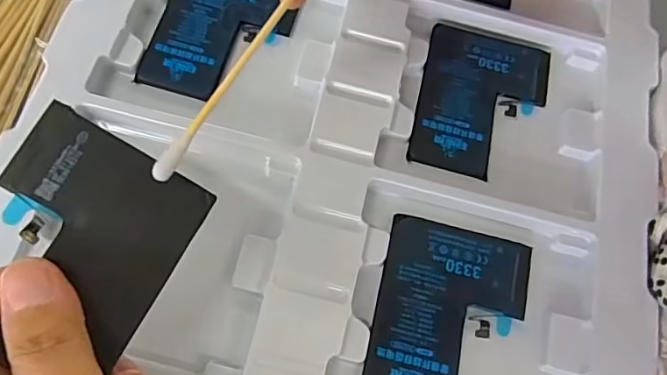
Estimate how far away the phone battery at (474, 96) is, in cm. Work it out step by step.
Opposite edges: (496, 35), (463, 176)
True span ~ 6.9 cm
Span in the image = sqrt((496 - 463)**2 + (176 - 35)**2) = 145 px
Focal length ~ 540 px
Depth = focal length * true span / span in the image = 540 * 6.9 / 145 = 25.7 cm
